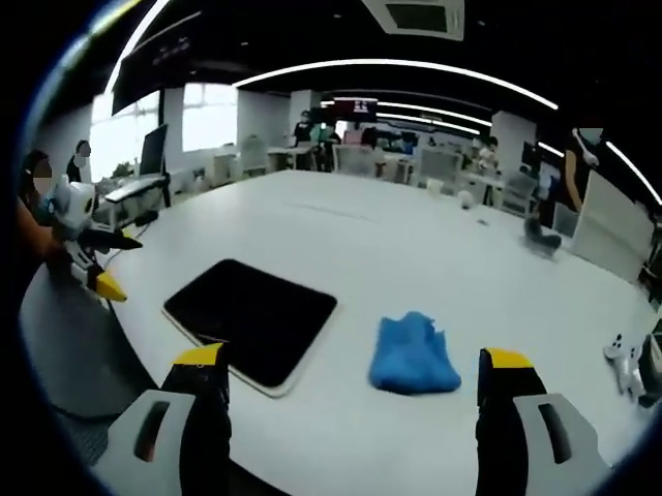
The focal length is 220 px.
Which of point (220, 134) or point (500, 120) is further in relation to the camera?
point (220, 134)

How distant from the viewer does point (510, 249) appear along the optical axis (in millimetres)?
522

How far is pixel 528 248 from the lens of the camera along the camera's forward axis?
1.787 feet

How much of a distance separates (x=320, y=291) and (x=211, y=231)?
1.153ft

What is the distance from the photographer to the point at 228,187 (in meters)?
0.882

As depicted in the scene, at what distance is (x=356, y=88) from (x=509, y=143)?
4.315m

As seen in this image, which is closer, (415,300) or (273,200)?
(415,300)

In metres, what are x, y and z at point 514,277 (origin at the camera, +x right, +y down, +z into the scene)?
(0.391, 0.057, 0.386)

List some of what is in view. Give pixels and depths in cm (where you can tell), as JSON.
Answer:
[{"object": "white table", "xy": [414, 248], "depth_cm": 46.5}, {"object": "mirror", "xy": [250, 318]}, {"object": "blue cleaning cloth", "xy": [414, 354], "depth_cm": 20.3}]

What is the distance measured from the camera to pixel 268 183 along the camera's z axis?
957 millimetres

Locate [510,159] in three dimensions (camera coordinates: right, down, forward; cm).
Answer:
(382.6, -214.1, 358.5)

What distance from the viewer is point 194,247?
1.301 ft

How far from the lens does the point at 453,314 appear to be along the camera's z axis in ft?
0.942

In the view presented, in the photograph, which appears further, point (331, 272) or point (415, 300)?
point (331, 272)

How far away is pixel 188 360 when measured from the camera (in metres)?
0.075

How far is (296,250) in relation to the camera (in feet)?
1.376

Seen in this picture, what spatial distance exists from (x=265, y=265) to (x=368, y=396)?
27.4 cm

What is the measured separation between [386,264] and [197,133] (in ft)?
19.061
